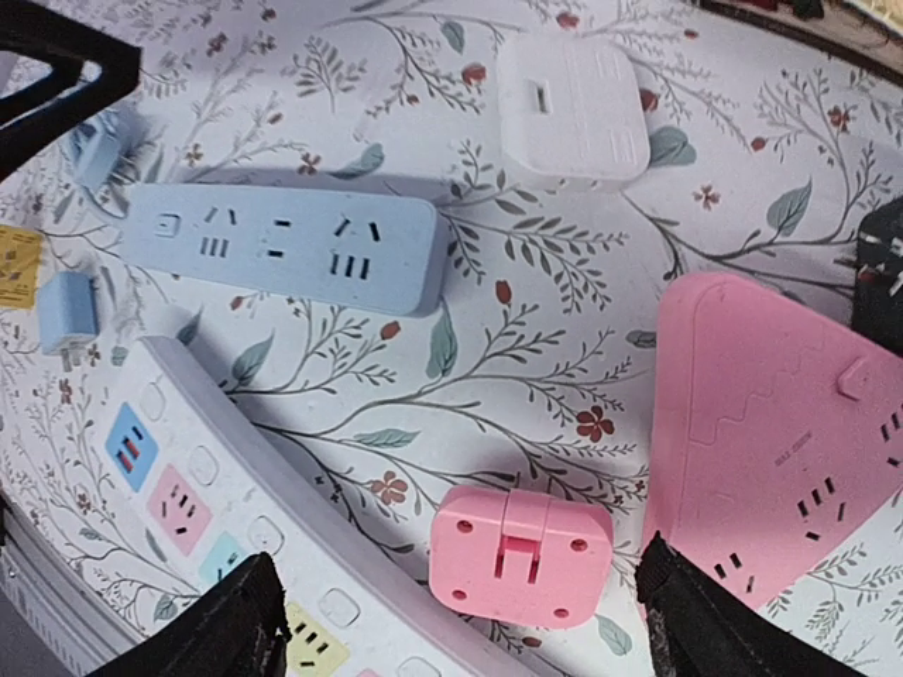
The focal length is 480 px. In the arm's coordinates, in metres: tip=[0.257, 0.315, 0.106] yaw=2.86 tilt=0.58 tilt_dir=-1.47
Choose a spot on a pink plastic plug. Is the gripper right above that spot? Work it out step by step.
Pink plastic plug: pixel (522, 557)
Spot straight below the gripper: (504, 505)
Error right in the image ≈ 0.006 m
Error up in the image ≈ -0.020 m
Image right, in the arm's axes = (cos(yaw), sin(yaw)) = (cos(2.86), sin(2.86)) = (-0.961, 0.278)
Image up, in the arm's axes = (-sin(yaw), cos(yaw)) = (-0.278, -0.961)
Move = error right × image right + error up × image up = 0.006 × (-0.961, 0.278) + (-0.020) × (-0.278, -0.961) = (0.000, 0.021) m
Target = tip + move = (0.257, 0.315) + (0.000, 0.021) = (0.257, 0.336) m
Distance to move = √(0.000² + 0.021²) = 0.021 m
Lined up (within 0.02 m)? 0.021 ≥ 0.02, so no
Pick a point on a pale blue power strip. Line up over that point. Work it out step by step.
Pale blue power strip: pixel (361, 250)
Spot straight below the gripper: (504, 505)
Error right in the image ≈ -0.050 m
Error up in the image ≈ 0.092 m
Image right, in the arm's axes = (cos(yaw), sin(yaw)) = (cos(2.86), sin(2.86)) = (-0.961, 0.278)
Image up, in the arm's axes = (-sin(yaw), cos(yaw)) = (-0.278, -0.961)
Move = error right × image right + error up × image up = -0.050 × (-0.961, 0.278) + 0.092 × (-0.278, -0.961) = (0.022, -0.102) m
Target = tip + move = (0.257, 0.315) + (0.022, -0.102) = (0.279, 0.213) m
Distance to move = √(0.022² + (-0.102)²) = 0.104 m
Lined up to begin with (within 0.02 m)? 0.104 ≥ 0.02, so no
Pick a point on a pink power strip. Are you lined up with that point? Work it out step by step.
Pink power strip: pixel (779, 426)
Spot straight below the gripper: (504, 505)
Error right in the image ≈ 0.090 m
Error up in the image ≈ 0.024 m
Image right, in the arm's axes = (cos(yaw), sin(yaw)) = (cos(2.86), sin(2.86)) = (-0.961, 0.278)
Image up, in the arm's axes = (-sin(yaw), cos(yaw)) = (-0.278, -0.961)
Move = error right × image right + error up × image up = 0.090 × (-0.961, 0.278) + 0.024 × (-0.278, -0.961) = (-0.093, 0.002) m
Target = tip + move = (0.257, 0.315) + (-0.093, 0.002) = (0.164, 0.317) m
Distance to move = √((-0.093)² + 0.002²) = 0.093 m
Lined up (within 0.02 m)? 0.093 ≥ 0.02, so no
